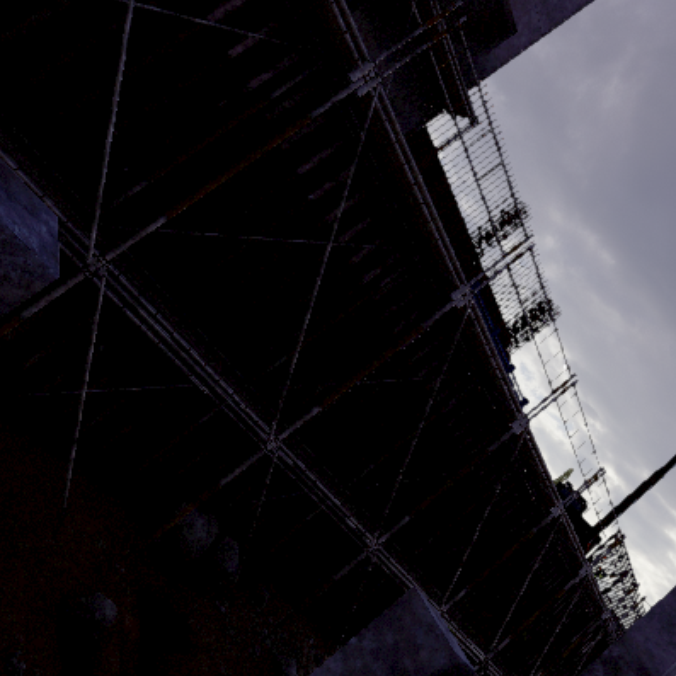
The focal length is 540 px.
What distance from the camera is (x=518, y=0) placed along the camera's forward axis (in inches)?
536

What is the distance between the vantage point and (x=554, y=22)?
14440 millimetres

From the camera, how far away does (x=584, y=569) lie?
55.3 feet

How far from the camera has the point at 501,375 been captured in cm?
1095

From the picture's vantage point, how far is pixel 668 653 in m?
8.28

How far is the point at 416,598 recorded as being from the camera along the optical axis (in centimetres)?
515

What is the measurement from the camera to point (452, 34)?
55.5 feet
